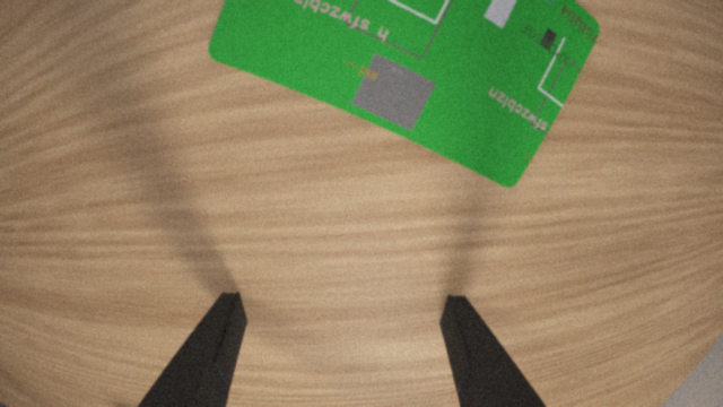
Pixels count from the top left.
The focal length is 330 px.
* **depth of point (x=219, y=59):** 6.7 centimeters.
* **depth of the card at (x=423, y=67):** 7.0 centimeters.
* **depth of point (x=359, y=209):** 8.7 centimeters.
